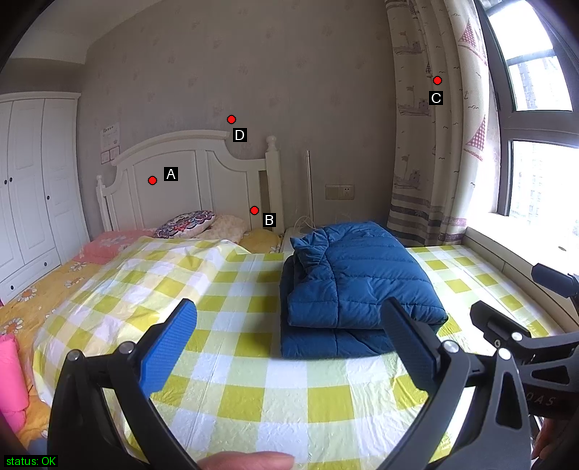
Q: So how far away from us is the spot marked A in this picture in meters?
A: 1.36
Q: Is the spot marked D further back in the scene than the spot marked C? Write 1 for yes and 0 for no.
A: 1
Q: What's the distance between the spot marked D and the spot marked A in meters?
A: 0.71
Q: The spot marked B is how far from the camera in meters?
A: 1.38
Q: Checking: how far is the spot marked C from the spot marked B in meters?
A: 1.24
